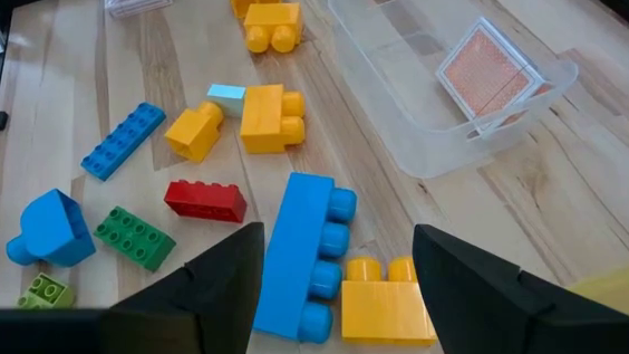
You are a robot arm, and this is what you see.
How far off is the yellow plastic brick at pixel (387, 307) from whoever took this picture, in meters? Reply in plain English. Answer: Its depth is about 0.249 m.
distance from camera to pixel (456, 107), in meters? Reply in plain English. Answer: Pixel (456, 107) sits about 0.367 m away.
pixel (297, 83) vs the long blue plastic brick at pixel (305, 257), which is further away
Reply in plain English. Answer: Farther: pixel (297, 83)
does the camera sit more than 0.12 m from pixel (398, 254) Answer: Yes.
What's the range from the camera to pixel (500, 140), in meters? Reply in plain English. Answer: About 0.317 m from the camera.
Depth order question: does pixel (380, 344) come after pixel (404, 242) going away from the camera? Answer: No.
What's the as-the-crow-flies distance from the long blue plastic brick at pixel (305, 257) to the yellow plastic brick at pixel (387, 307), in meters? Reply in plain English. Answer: 0.069 m
